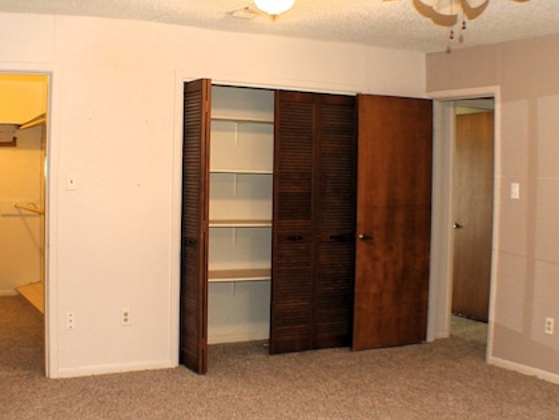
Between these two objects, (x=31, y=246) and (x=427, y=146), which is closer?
(x=427, y=146)

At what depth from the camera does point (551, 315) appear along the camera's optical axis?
4486 millimetres

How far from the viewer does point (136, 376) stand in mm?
4241

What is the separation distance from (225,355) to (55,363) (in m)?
1.25

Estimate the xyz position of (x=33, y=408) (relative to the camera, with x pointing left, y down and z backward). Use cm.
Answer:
(141, 114, -361)

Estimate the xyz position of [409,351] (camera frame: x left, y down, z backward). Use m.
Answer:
(-1.01, 1.10, -5.05)

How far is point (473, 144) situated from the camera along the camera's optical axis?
6203 millimetres

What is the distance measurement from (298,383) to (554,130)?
2439 mm

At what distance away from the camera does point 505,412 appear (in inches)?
152

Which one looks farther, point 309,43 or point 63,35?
point 309,43

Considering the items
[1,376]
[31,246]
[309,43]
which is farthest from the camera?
[31,246]

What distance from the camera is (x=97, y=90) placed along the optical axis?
420cm

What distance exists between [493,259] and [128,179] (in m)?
2.73

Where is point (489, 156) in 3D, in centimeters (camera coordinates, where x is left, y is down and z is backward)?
(-195, -50, -606)

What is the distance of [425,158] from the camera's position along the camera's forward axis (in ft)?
17.0

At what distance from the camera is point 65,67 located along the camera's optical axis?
162 inches

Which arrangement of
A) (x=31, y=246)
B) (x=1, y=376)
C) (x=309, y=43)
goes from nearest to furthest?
(x=1, y=376) < (x=309, y=43) < (x=31, y=246)

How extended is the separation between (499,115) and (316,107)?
1342 mm

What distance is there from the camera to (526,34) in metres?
4.44

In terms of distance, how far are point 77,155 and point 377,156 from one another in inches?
88.2

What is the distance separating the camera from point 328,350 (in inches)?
197

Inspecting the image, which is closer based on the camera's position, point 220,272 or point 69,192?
point 69,192

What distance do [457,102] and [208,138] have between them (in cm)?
257
